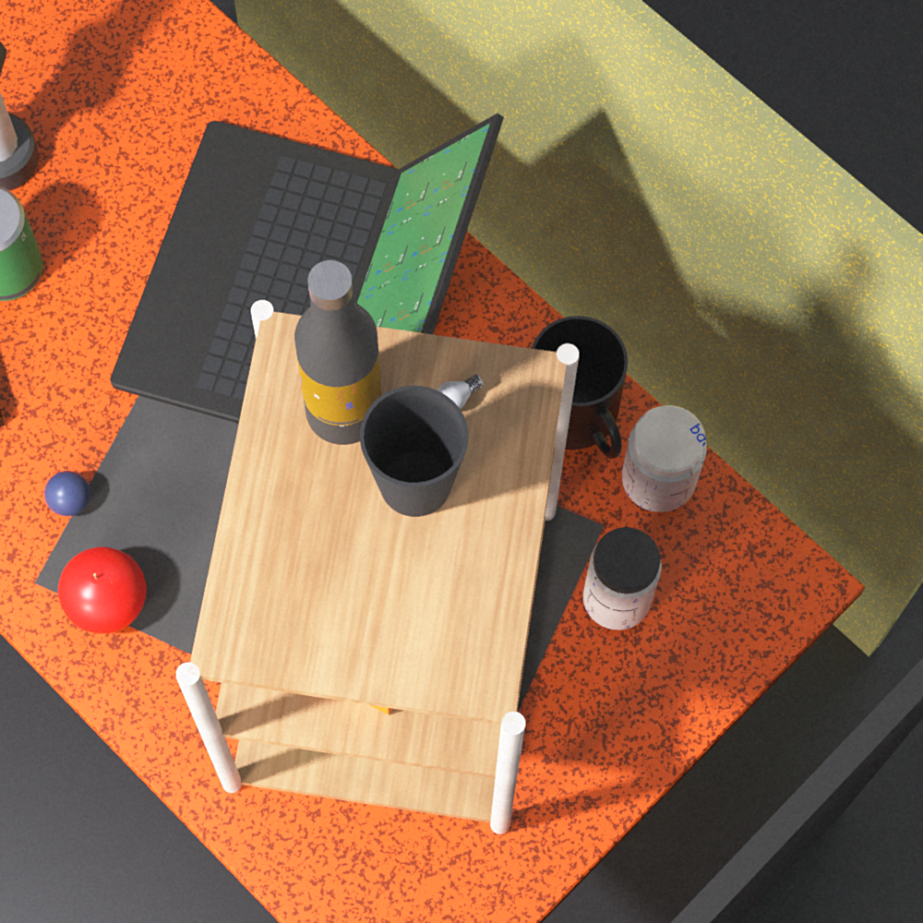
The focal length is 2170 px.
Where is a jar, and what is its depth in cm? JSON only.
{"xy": [664, 459], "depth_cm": 196.6}
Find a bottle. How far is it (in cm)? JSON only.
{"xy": [336, 356], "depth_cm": 154.0}
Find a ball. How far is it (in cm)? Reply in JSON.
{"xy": [66, 493], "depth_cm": 201.7}
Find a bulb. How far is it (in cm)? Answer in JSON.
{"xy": [461, 389], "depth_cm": 167.7}
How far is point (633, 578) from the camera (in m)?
1.910
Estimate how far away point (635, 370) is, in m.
2.607
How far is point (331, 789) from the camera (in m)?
1.951
